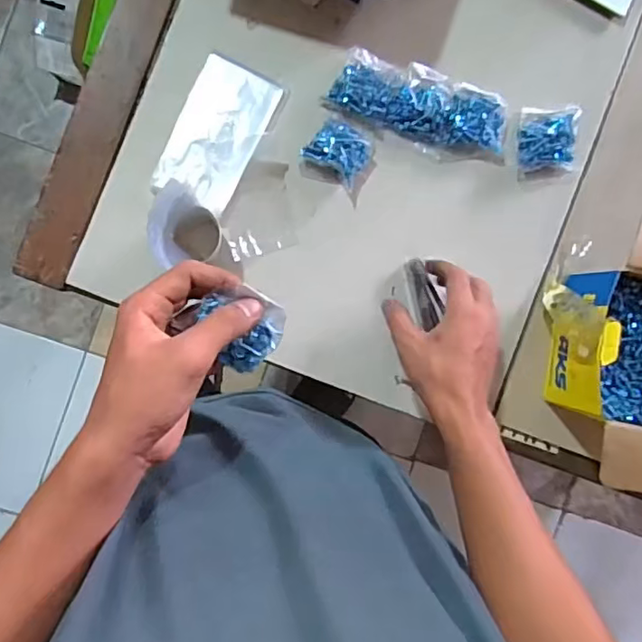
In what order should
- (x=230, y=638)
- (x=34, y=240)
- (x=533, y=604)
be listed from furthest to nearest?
(x=34, y=240) > (x=533, y=604) > (x=230, y=638)

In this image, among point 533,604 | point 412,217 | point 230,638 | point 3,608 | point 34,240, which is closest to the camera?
point 230,638

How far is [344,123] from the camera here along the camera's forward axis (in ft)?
1.972

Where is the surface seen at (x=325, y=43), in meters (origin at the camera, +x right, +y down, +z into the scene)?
(0.004, -0.291, 0.602)

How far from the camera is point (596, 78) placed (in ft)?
2.181

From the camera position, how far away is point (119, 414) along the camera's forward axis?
1.071 ft

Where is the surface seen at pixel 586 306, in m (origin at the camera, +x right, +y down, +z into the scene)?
(0.264, -0.015, 0.598)

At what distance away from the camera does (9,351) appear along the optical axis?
1.284 m

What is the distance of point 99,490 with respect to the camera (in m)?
0.327

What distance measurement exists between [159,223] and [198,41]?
0.256 m

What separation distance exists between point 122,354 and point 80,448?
0.058 meters

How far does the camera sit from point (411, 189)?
63.5cm

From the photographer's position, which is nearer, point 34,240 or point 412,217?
point 34,240

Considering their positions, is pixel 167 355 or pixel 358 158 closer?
pixel 167 355

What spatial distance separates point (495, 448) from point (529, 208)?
0.302 meters

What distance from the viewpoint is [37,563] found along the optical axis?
1.014 feet

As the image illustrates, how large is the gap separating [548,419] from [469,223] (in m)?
0.245

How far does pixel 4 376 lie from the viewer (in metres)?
1.286

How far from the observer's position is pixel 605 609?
1525 mm

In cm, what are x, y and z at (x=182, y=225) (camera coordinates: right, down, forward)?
(-13.5, -9.3, 54.9)

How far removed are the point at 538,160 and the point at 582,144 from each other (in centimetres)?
7.0

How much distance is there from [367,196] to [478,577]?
37.7 cm

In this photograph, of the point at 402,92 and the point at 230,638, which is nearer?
the point at 230,638
